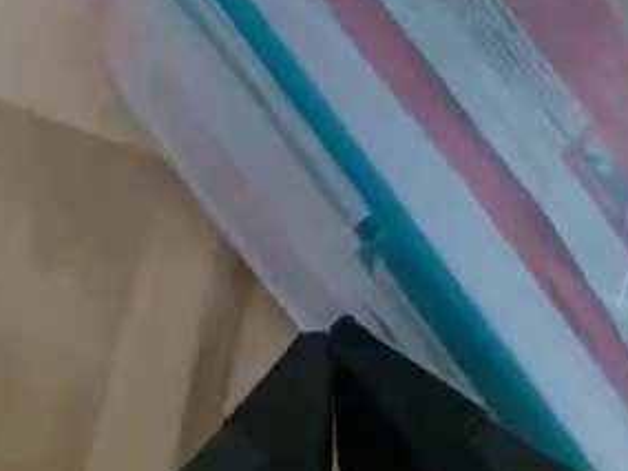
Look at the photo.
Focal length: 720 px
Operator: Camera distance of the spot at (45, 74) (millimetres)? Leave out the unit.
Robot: 151
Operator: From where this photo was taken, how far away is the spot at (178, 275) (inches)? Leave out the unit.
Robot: 6.1
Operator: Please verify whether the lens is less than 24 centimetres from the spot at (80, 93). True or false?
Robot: true
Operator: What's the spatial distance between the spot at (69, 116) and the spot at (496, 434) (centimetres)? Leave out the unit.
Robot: 11.5
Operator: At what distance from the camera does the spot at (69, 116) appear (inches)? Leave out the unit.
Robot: 6.0
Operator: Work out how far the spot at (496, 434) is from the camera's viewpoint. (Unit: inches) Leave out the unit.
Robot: 2.9
